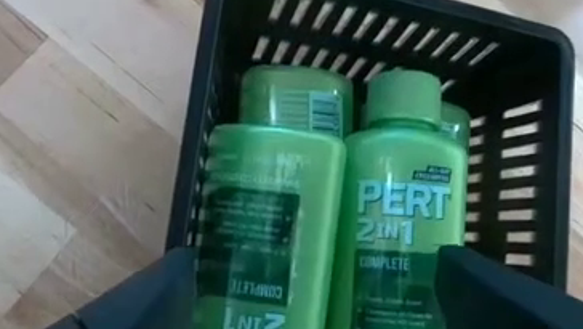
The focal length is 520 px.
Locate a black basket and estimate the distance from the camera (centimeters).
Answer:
[521,47], 16.3 centimeters

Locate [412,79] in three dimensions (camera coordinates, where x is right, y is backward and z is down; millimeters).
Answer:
(36, -156, -25)

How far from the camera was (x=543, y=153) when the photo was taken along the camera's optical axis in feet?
0.529

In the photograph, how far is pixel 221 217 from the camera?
0.436 feet

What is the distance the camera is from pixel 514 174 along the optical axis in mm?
176

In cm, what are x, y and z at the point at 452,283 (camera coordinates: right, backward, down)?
(3.0, -9.9, 2.2)

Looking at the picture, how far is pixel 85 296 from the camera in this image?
165 mm

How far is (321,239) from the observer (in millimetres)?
135

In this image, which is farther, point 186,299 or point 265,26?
point 265,26

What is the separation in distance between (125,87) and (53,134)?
2.8 centimetres

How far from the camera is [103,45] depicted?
0.179 meters

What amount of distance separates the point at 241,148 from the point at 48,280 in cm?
8.1

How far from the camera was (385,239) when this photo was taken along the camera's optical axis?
14.3cm

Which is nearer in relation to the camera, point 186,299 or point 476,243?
point 186,299

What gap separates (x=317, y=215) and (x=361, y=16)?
0.205 ft

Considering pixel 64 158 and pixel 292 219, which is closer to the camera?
pixel 292 219

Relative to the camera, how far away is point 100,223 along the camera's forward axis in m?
0.170
